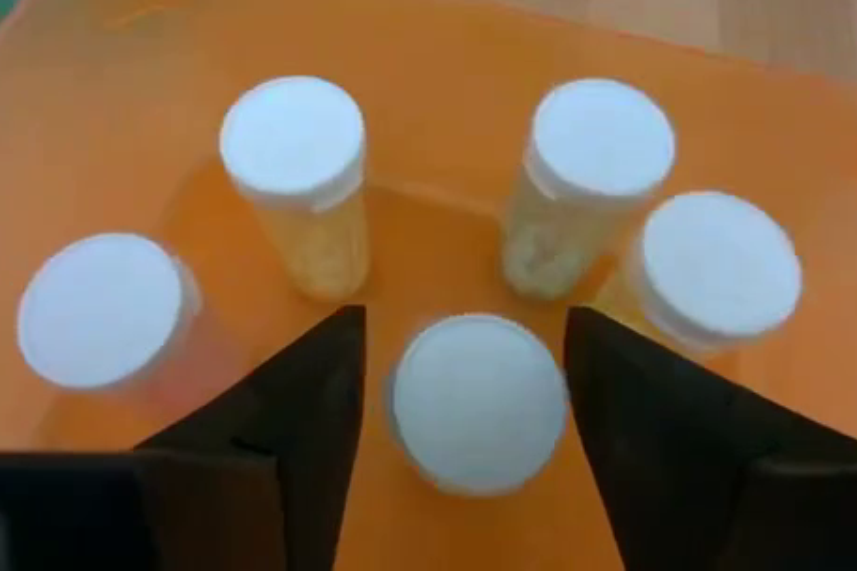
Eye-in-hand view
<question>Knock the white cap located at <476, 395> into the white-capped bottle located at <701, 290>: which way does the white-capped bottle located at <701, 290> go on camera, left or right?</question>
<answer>right</answer>
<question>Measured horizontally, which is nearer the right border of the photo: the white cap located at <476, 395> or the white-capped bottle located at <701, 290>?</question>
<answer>the white-capped bottle</answer>
